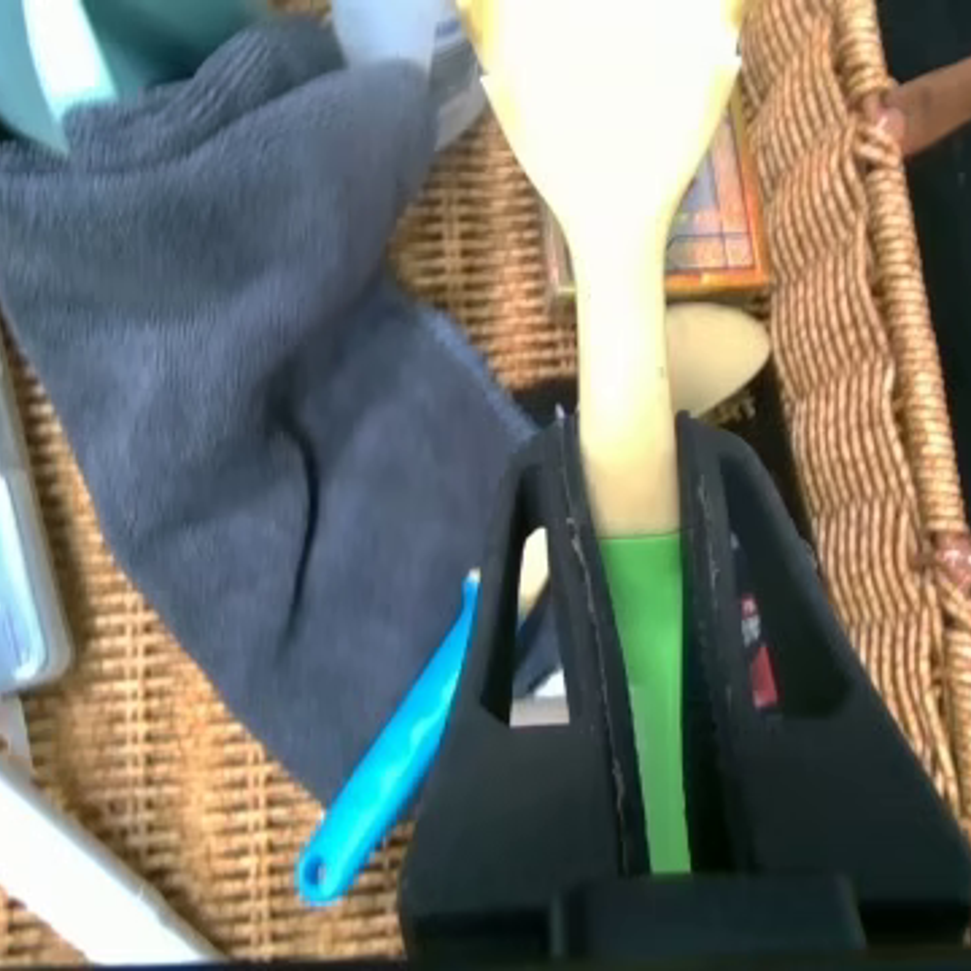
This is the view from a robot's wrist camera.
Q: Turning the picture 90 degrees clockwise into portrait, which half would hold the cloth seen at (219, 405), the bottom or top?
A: Top
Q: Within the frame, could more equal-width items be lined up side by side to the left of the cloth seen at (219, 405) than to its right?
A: No
